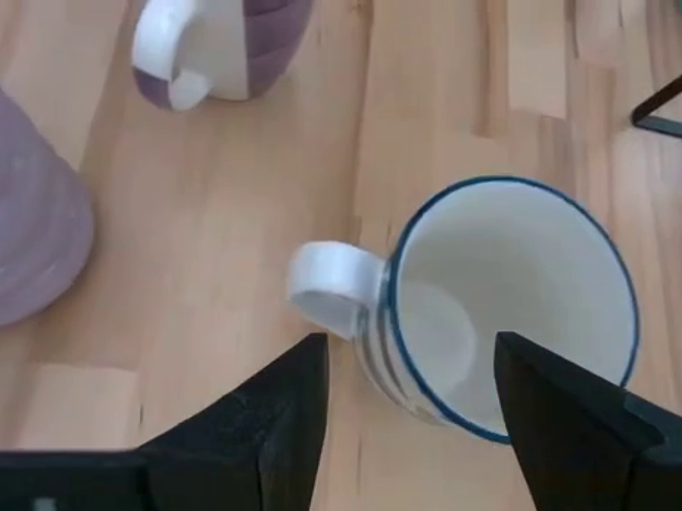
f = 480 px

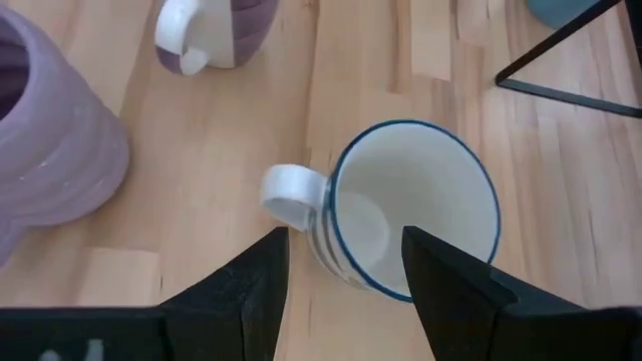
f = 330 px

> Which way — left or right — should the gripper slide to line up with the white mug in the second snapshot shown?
Left
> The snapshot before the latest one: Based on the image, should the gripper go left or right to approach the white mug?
Left
